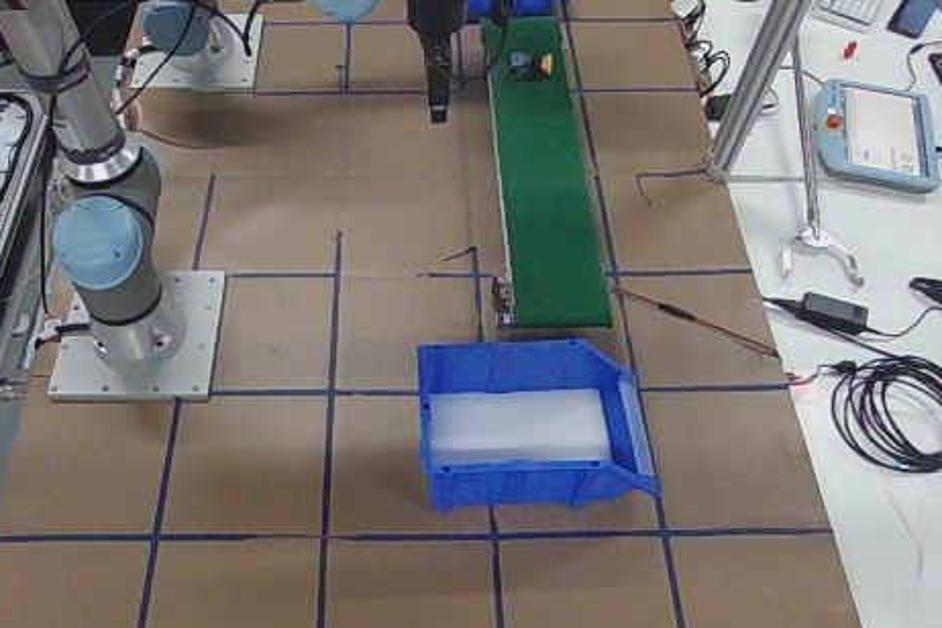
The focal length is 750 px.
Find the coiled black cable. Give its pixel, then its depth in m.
(908, 414), 1.238 m
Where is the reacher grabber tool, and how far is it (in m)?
(812, 235), 1.425 m
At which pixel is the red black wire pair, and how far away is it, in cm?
(671, 310), 125.4 cm
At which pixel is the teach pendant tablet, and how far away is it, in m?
(879, 135), 1.533 m
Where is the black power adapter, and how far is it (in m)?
(847, 315), 1.315 m
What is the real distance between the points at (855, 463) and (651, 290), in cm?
42.3
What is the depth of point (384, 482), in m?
1.10
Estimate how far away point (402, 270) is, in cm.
130.0
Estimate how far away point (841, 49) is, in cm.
171.3
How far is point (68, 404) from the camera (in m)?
1.17
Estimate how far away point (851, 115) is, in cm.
155.4
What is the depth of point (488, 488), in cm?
102.8
